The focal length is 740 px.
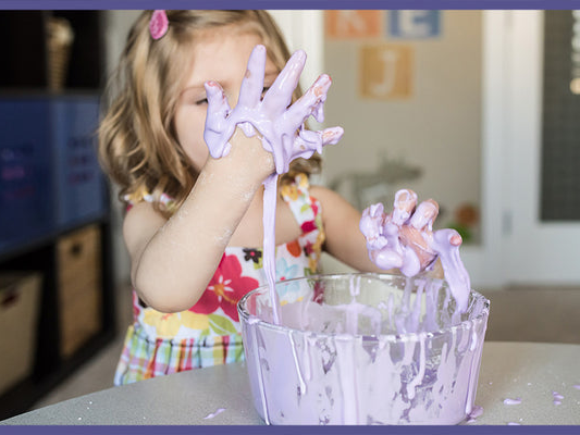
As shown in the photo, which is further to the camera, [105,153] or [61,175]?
[61,175]

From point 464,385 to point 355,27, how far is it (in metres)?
2.99

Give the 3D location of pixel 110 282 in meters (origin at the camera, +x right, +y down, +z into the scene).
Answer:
(-0.66, 0.24, 2.75)

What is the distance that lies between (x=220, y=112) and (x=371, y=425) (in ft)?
0.96

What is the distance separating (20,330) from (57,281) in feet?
0.73

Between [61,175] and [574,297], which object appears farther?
[574,297]

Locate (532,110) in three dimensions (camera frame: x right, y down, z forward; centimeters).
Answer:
(110, -48, 336)

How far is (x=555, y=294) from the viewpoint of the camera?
10.9 feet

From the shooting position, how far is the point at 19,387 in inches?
86.0

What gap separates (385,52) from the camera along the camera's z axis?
11.5ft

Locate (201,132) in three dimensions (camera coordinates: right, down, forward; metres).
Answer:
(-0.12, -0.12, 1.02)

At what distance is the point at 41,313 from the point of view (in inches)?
92.0

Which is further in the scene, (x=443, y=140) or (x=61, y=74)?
(x=443, y=140)

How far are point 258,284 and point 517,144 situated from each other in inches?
100

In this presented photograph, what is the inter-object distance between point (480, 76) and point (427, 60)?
26cm

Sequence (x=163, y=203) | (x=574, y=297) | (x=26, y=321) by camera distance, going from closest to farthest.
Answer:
(x=163, y=203), (x=26, y=321), (x=574, y=297)

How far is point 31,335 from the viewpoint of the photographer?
224 cm

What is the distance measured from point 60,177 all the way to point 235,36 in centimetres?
145

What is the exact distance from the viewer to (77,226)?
98.5 inches

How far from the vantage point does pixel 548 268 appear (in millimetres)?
3522

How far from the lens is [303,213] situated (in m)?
1.20

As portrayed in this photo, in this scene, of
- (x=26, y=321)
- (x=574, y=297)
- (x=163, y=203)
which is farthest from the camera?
(x=574, y=297)

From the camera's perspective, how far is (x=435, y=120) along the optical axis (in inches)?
139
